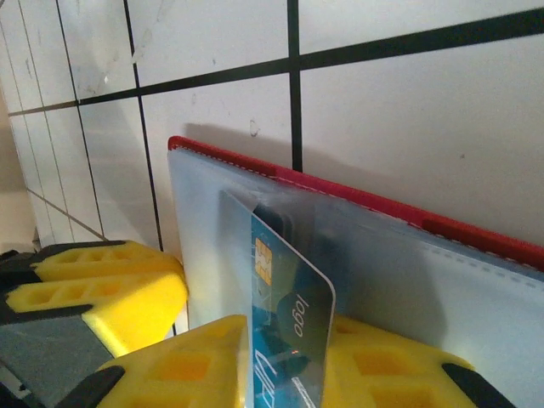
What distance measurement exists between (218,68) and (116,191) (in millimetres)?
133

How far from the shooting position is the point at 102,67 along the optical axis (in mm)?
185

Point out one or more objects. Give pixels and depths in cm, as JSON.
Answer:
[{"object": "blue credit card", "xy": [293, 314], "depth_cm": 7.8}]

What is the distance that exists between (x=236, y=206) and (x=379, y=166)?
0.044 metres

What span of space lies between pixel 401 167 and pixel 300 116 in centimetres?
3.2

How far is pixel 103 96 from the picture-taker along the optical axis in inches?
7.60

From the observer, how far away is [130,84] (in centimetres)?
16.4

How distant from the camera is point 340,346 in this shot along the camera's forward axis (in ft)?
0.229

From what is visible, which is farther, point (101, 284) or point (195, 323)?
point (195, 323)

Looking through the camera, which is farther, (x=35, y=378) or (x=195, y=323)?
(x=195, y=323)

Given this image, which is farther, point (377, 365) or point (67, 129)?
point (67, 129)

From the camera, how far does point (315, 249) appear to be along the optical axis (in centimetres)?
9.0

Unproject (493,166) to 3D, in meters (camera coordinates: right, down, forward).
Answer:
(0.042, -0.008, 0.063)

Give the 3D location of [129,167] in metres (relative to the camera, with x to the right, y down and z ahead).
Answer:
(-0.080, -0.022, 0.189)

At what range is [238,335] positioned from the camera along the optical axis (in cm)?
7.7

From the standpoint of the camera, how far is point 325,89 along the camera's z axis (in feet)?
0.280

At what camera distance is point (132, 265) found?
0.149 metres
